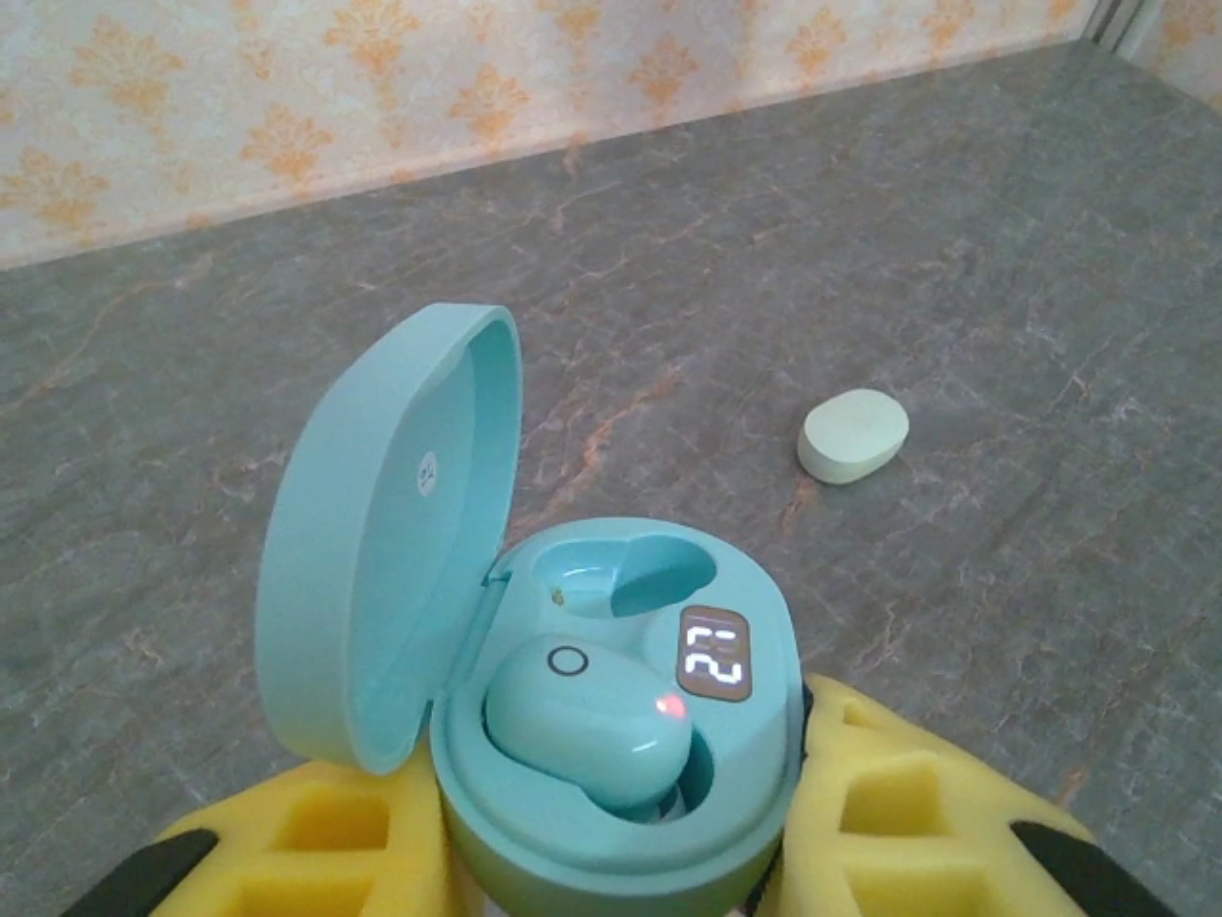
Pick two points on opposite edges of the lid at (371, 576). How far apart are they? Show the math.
Physical size: about 4.6 cm
Endpoints: (317, 757), (453, 303)
Size in the image = sqrt((453 - 317)^2 + (757 - 303)^2) = 474 px
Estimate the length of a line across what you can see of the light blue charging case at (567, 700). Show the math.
Physical size: about 5.6 cm
Endpoints: (302, 433), (750, 885)
Size in the image = sqrt((750 - 302)^2 + (885 - 433)^2) = 636 px
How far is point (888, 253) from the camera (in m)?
0.511
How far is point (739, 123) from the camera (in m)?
0.606
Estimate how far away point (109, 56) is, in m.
0.425
